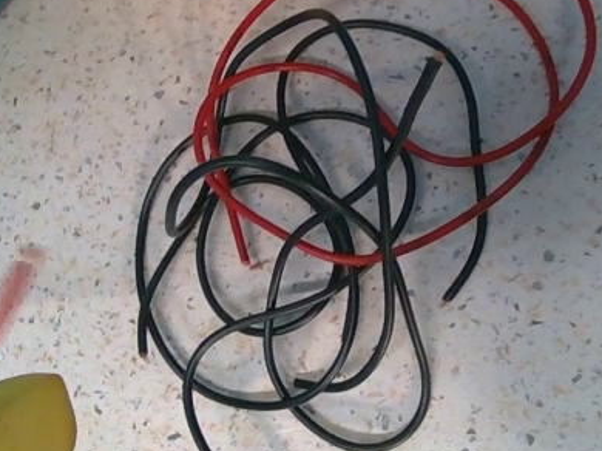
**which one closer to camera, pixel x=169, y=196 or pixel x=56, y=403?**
Pixel x=56, y=403.

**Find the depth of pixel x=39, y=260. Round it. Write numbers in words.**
Twenty-six centimetres.

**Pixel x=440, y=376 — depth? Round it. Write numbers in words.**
Twenty centimetres.

